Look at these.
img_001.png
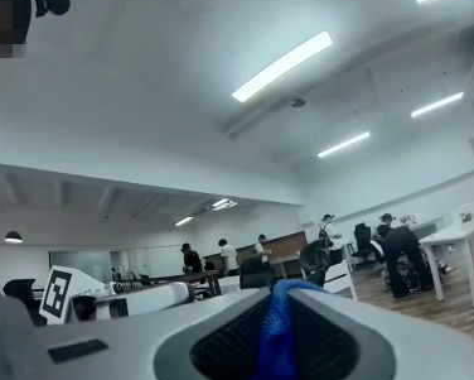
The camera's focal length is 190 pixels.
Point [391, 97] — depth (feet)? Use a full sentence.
The distance from the camera to point [391, 97] is 9 feet.
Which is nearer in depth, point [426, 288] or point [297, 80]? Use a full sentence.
In this photo, of point [426, 288] and point [297, 80], the one closer to the camera is point [426, 288].
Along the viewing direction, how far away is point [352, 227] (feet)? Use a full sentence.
Measured from the camera, point [352, 227] is 15 feet away.
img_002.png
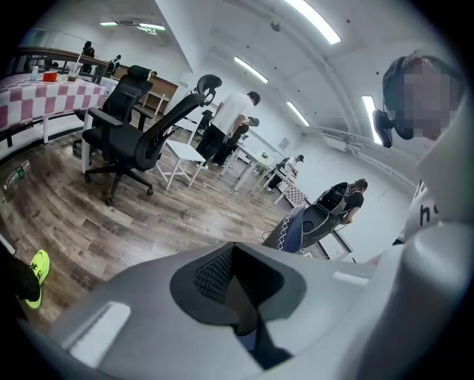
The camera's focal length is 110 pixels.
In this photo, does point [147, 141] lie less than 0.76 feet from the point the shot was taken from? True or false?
false
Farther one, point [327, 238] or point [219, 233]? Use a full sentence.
Comparing how far point [327, 238] and point [219, 233] are from the camera, the farther is point [327, 238].
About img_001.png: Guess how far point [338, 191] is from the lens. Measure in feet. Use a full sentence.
Point [338, 191] appears at a camera distance of 16 feet.
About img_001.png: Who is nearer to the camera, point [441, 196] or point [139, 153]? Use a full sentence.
Of point [139, 153] and point [441, 196], the one nearer the lens is point [139, 153].
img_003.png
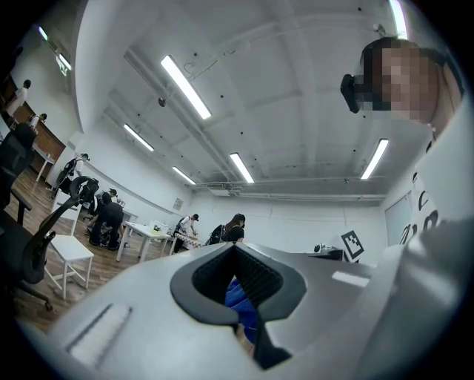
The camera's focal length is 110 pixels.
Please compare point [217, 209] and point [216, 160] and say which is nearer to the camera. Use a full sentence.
From the camera's viewpoint, the closer of point [217, 209] and point [216, 160] is point [216, 160].
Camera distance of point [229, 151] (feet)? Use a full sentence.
The distance from the camera to point [229, 151] comes out to 12 feet.
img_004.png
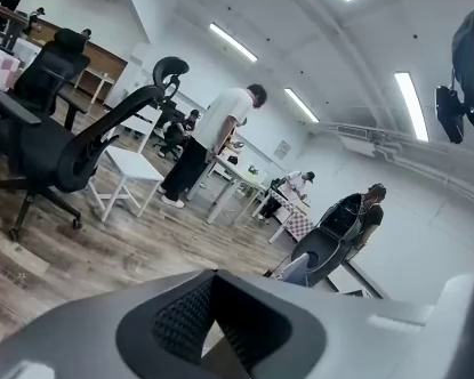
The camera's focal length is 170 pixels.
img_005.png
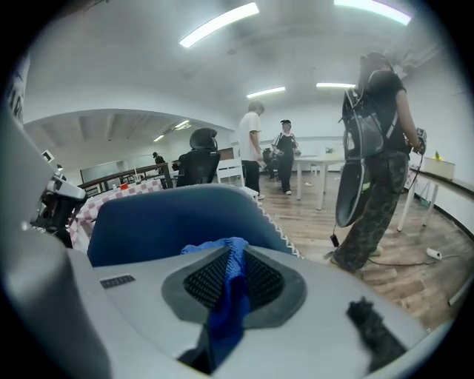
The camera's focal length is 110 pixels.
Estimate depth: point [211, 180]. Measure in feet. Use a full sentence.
The camera is separated from point [211, 180] by 4 feet.
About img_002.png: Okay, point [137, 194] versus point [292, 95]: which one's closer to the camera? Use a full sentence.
Checking point [137, 194] against point [292, 95], the one with less depth is point [137, 194].
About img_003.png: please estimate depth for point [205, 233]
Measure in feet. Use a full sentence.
The picture puts point [205, 233] at a depth of 15 feet.
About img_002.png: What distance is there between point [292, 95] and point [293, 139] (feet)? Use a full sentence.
Taking depth into account, point [292, 95] and point [293, 139] are 8 feet apart.
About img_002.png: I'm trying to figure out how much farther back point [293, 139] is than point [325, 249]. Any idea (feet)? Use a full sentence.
Along the depth axis, point [293, 139] lies beyond point [325, 249] by 9 feet.
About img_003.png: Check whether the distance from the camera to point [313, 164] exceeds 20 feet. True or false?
false
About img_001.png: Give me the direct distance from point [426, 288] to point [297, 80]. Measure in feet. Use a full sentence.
The Euclidean distance from point [426, 288] to point [297, 80] measures 12 feet.
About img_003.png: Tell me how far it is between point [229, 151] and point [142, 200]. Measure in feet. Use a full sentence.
Measured point to point, point [229, 151] and point [142, 200] are 14 feet apart.
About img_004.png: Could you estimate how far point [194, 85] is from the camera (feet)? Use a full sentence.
Point [194, 85] has a depth from the camera of 14 feet.
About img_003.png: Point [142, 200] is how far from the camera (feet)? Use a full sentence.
The z-distance from the camera to point [142, 200] is 13 feet.
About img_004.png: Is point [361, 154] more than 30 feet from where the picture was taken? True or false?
false
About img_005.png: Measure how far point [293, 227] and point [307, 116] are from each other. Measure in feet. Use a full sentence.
In the real scene, point [293, 227] and point [307, 116] are separated by 15 feet, point to point.
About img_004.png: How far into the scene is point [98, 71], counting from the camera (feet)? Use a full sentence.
Point [98, 71] is at a depth of 10 feet.
